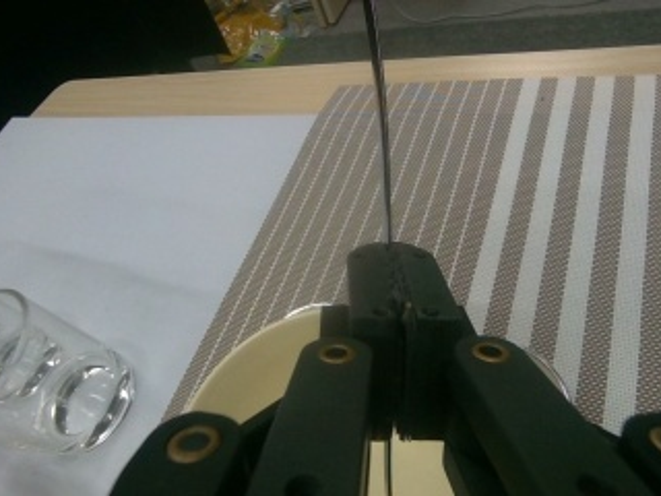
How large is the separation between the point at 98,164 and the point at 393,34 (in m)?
1.42

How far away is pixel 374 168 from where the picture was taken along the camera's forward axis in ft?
1.03

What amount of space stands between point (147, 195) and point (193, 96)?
6.20 inches

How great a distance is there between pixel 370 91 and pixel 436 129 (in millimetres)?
78

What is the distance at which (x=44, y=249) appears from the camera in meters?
0.40

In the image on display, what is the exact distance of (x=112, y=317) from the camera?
1.058ft

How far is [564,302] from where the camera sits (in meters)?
0.22

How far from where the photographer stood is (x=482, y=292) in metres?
0.24

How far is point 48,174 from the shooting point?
1.527 ft

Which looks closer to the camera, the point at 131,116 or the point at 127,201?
the point at 127,201

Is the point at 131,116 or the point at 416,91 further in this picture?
the point at 131,116

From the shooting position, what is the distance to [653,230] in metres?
0.22

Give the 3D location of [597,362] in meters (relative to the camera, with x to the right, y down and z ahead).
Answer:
(0.122, 0.052, 0.200)

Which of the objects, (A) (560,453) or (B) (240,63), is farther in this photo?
(B) (240,63)

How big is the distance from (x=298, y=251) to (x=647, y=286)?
7.66 inches

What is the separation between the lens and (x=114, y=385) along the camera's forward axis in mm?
270

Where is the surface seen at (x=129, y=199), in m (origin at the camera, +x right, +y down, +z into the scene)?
(-0.174, -0.042, 0.394)
